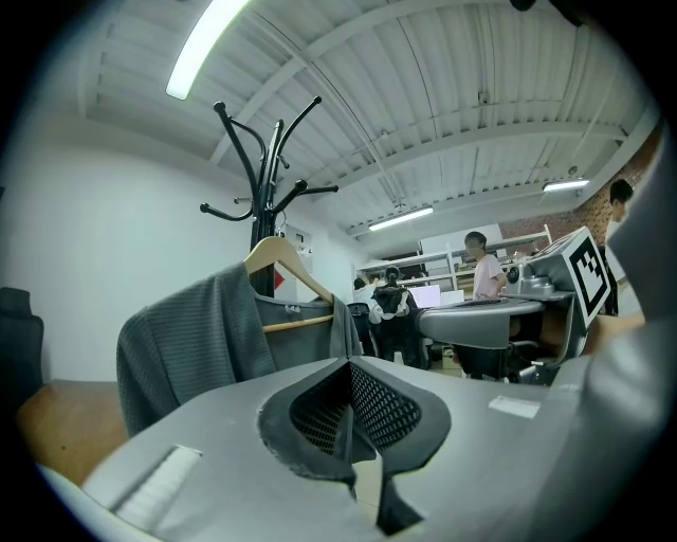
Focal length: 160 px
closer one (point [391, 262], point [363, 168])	point [363, 168]
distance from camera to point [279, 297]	1.2 meters
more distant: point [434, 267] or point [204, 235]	point [434, 267]
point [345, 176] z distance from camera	1.9 meters
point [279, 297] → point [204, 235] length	0.9 meters
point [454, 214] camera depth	2.7 meters
